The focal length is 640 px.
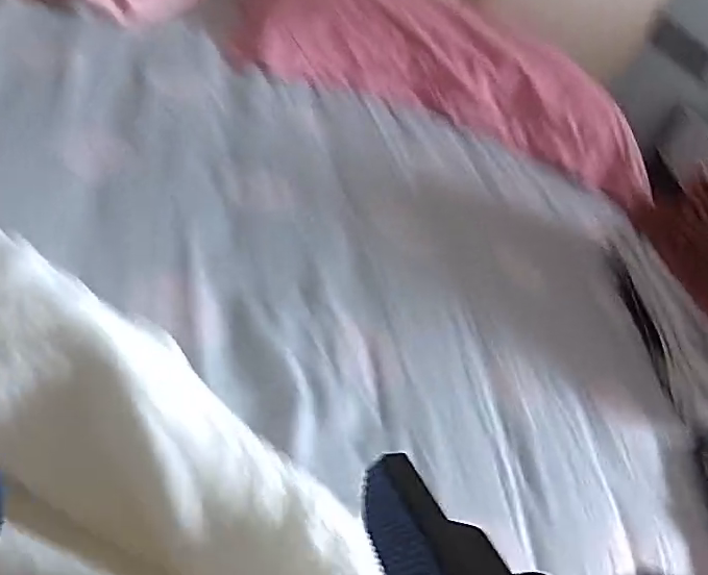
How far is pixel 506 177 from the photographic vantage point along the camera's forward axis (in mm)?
886

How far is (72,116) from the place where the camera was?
554 mm

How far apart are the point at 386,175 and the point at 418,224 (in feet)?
0.27

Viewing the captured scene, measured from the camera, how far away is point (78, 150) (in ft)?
1.71

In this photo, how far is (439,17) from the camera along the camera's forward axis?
94.1 centimetres

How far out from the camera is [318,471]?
40.3 centimetres

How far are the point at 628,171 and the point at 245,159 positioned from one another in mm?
699

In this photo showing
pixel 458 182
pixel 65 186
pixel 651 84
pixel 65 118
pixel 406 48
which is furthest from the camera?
pixel 651 84

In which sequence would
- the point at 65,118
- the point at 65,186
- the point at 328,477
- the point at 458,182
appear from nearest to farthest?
the point at 328,477, the point at 65,186, the point at 65,118, the point at 458,182

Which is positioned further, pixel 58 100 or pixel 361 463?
pixel 58 100

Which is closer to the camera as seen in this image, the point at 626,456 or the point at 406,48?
the point at 626,456

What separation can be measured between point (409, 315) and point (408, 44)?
499 millimetres

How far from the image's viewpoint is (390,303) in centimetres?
56.3

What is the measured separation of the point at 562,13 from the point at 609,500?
1.07 meters

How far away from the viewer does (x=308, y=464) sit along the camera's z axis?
40.3cm

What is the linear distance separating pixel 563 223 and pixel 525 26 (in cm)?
60.2

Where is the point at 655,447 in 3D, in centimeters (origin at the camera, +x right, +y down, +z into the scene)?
(32.5, 15.9, 61.1)

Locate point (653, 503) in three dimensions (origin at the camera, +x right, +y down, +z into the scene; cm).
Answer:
(29.9, 19.8, 55.0)

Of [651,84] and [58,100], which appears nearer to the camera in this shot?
[58,100]

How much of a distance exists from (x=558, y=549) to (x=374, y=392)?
194mm

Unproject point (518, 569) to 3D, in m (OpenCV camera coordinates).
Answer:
(0.128, 0.197, 0.424)

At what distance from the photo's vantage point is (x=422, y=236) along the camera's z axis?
66.5cm

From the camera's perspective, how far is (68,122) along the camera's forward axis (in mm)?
544
